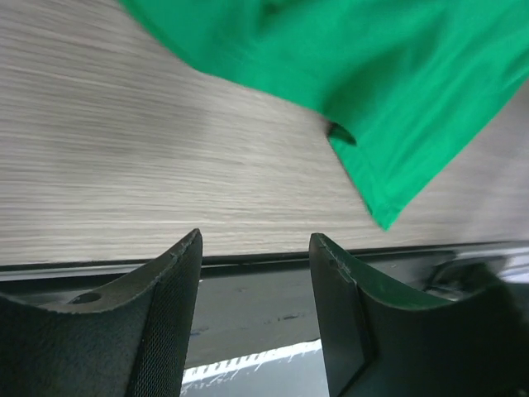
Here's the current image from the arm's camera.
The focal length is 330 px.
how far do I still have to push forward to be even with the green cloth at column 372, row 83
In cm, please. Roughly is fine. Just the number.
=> 11
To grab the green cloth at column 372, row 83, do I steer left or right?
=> right
